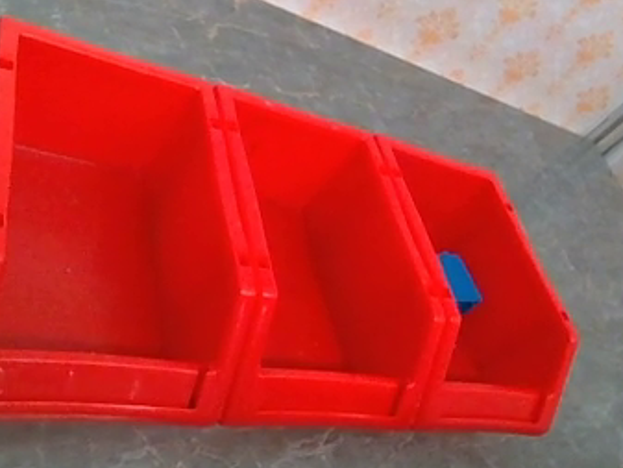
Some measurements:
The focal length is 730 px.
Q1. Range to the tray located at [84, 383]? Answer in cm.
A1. Maybe 30.0 cm.

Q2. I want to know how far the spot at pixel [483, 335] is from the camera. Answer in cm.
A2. 52.0 cm.

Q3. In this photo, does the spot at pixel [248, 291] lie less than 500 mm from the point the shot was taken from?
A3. yes

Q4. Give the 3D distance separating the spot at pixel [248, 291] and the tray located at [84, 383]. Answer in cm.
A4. Roughly 7.9 cm in a straight line.

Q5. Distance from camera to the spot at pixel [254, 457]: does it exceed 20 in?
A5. no

